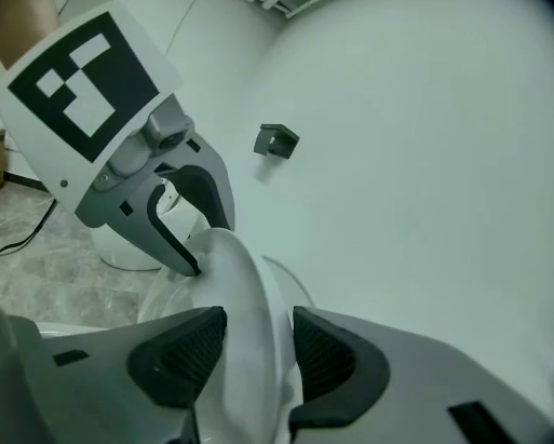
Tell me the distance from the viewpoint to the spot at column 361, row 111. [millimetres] 455
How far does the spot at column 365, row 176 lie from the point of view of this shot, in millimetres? 422
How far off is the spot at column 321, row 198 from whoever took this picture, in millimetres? 513
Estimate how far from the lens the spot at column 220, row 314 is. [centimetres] 9
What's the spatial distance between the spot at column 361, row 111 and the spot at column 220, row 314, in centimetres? 63
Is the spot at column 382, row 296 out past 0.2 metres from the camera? Yep.
